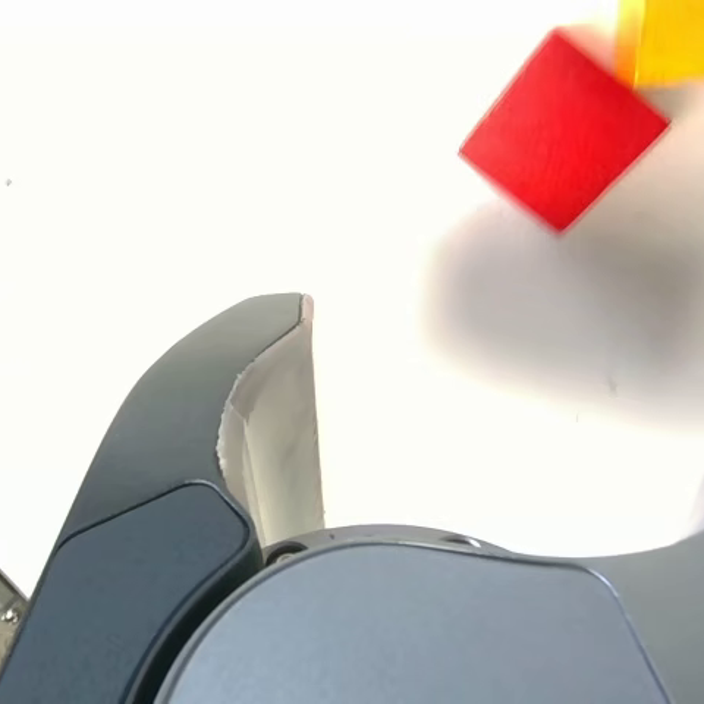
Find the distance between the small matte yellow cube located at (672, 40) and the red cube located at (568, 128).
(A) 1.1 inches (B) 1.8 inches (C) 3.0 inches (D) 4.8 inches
A
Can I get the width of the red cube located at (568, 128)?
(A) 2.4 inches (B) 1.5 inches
B
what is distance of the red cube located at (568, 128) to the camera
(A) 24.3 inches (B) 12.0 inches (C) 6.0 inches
C
